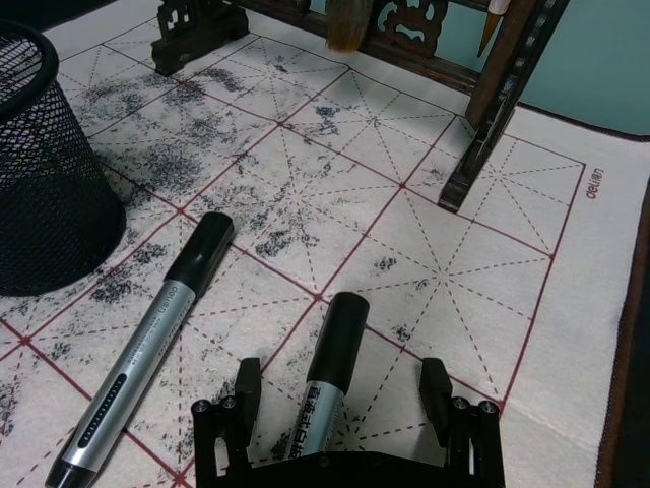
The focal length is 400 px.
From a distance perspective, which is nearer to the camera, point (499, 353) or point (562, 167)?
point (499, 353)

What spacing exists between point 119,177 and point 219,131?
0.238ft

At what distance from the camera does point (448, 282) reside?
0.701 ft

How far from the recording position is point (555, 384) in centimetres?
18.3

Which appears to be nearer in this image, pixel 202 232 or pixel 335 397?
pixel 335 397

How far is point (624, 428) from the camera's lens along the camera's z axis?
0.170 metres

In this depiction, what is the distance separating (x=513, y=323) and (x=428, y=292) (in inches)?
1.75

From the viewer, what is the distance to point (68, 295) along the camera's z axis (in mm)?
197

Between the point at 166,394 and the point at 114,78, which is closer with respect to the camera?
the point at 166,394

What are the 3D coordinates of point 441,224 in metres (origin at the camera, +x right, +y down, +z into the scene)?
(0.070, -0.012, 0.238)

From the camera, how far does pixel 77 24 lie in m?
0.354

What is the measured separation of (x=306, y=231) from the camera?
0.229 metres

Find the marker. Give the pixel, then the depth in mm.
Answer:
(334, 329), 179 mm

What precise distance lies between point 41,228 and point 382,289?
0.162 metres

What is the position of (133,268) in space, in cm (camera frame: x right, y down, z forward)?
(-9.9, 1.3, 20.9)

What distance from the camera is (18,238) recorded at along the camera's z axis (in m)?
0.171

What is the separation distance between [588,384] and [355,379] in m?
0.108

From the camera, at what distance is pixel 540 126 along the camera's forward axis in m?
0.301
